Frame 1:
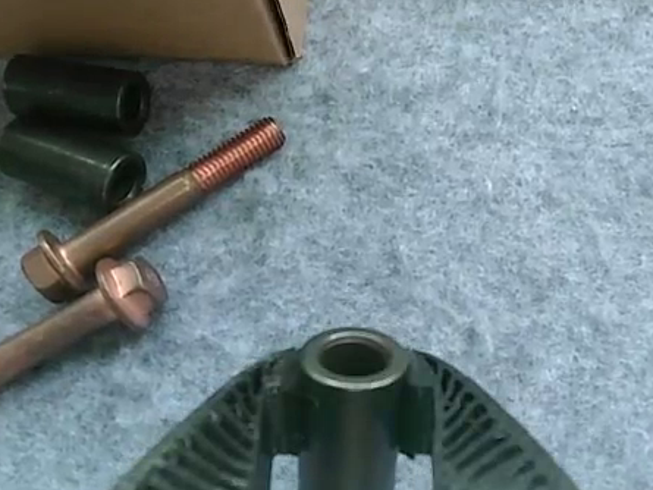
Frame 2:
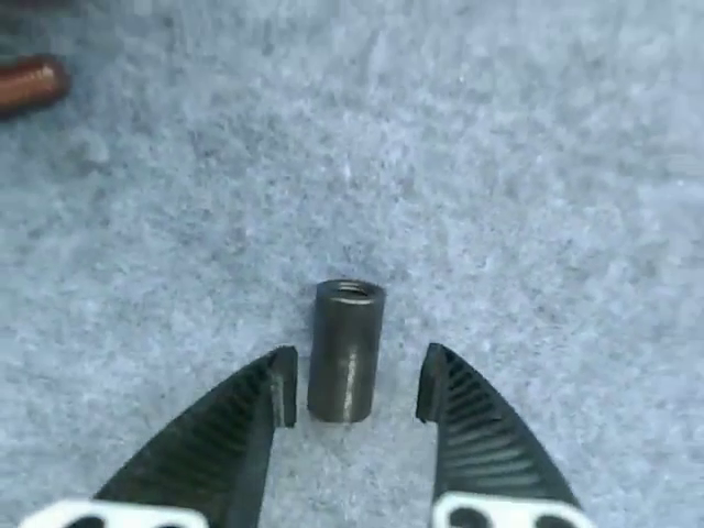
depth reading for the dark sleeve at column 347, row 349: 5 inches
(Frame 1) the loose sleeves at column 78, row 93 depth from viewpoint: 7 inches
